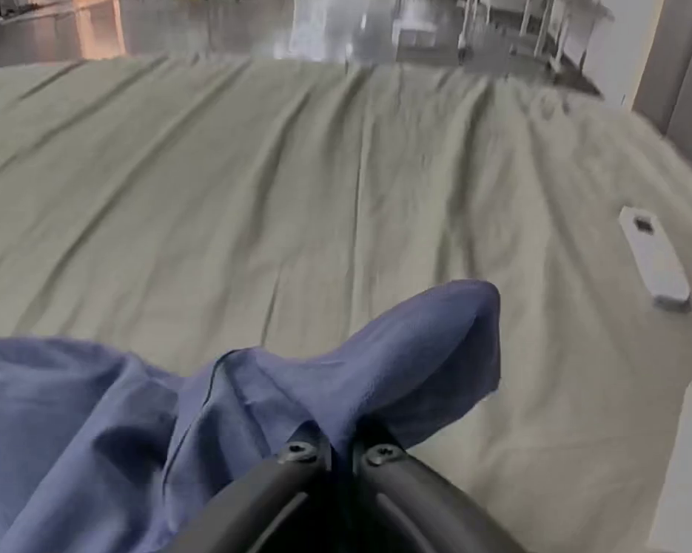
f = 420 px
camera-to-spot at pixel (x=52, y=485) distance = 0.16m
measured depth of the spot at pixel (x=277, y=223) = 0.38m
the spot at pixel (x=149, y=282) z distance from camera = 0.32m
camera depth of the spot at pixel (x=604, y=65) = 2.27m
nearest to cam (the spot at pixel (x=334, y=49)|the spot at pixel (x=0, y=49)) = The spot at pixel (x=334, y=49)
